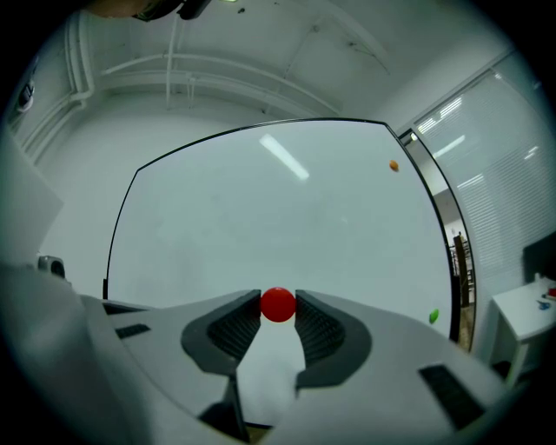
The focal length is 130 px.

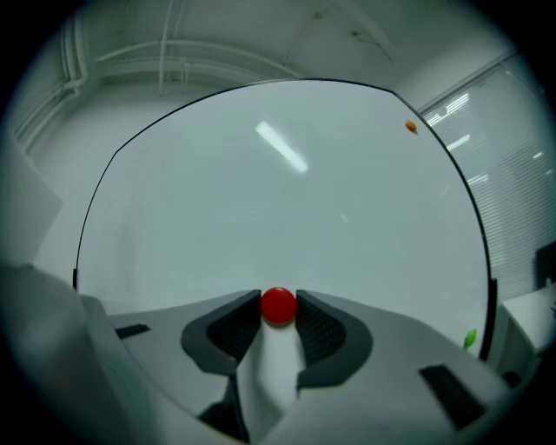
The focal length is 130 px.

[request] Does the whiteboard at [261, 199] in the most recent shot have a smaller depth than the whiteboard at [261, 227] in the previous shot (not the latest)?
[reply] yes
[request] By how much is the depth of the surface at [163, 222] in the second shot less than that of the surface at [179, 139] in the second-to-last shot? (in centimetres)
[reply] 88.6 centimetres
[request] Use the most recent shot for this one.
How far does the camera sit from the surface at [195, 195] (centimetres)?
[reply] about 14.7 centimetres
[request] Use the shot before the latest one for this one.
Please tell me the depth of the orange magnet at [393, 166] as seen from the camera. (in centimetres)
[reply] about 28.2 centimetres
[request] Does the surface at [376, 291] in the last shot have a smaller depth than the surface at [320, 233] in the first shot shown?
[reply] yes
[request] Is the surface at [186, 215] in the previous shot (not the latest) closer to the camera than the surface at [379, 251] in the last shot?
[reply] no
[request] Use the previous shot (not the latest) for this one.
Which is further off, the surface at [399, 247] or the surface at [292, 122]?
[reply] the surface at [292, 122]
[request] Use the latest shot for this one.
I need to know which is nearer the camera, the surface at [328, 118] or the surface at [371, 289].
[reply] the surface at [371, 289]
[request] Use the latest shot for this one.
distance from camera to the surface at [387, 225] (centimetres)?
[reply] about 11.1 centimetres
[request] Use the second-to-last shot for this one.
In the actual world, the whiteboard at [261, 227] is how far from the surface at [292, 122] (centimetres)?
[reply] about 39.2 centimetres
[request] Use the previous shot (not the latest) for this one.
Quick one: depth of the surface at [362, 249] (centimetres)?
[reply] about 22.5 centimetres
